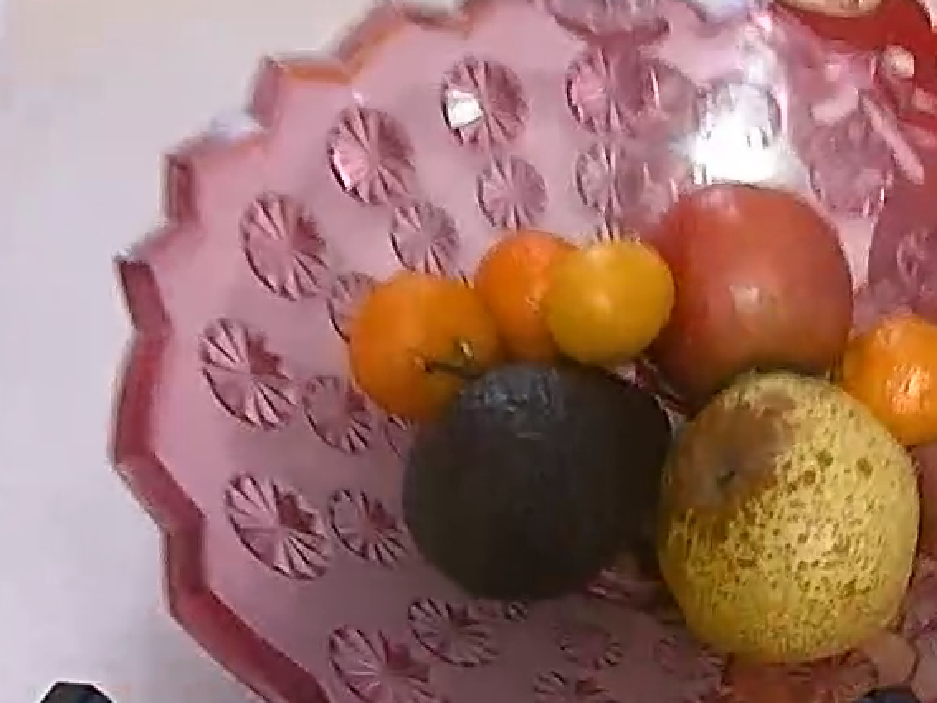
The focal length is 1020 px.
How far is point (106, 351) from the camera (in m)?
0.302
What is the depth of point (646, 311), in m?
0.247
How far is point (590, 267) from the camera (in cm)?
24.5
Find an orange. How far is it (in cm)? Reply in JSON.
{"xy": [423, 333], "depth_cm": 25.7}
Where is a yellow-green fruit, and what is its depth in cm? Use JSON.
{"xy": [790, 497], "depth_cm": 21.9}
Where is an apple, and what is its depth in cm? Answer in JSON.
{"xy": [764, 273], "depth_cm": 25.8}
